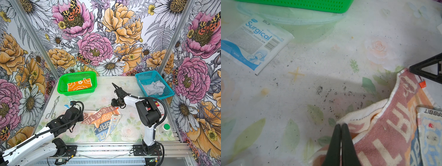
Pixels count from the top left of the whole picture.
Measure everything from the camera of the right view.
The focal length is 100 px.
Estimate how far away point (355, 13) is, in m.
0.324
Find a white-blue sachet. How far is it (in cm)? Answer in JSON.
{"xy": [253, 41], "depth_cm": 20.7}
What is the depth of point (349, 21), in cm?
30.6
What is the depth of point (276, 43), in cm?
21.8
